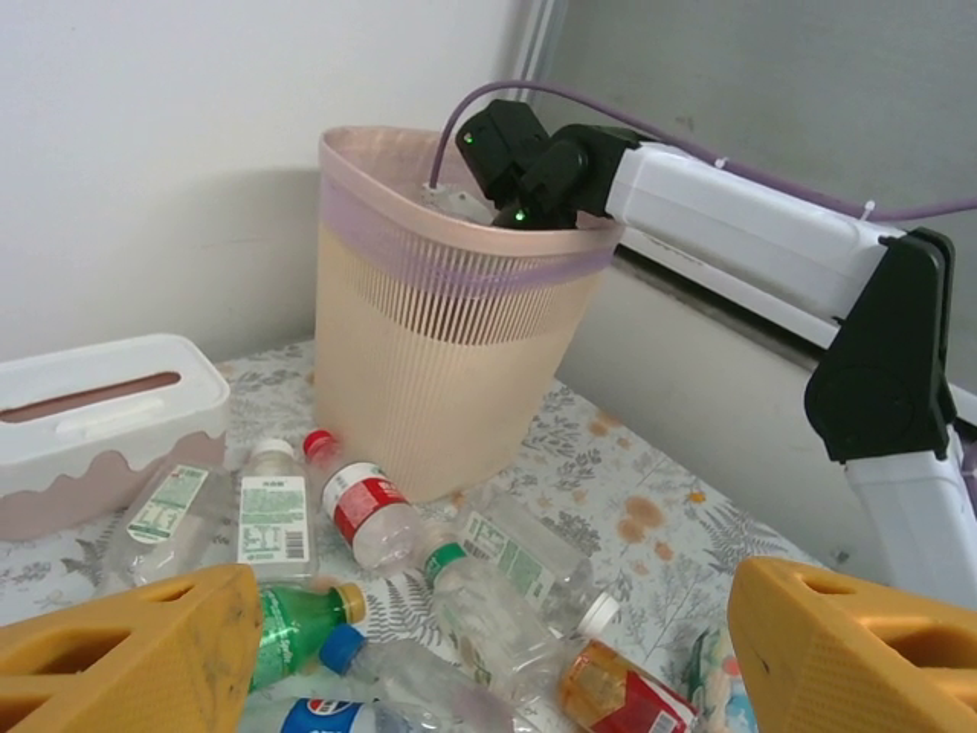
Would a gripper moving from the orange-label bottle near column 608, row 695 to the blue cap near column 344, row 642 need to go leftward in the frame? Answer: Yes
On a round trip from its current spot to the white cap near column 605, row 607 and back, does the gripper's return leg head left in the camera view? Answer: Yes
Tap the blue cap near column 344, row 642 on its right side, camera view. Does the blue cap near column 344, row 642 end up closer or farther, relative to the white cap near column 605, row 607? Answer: Farther
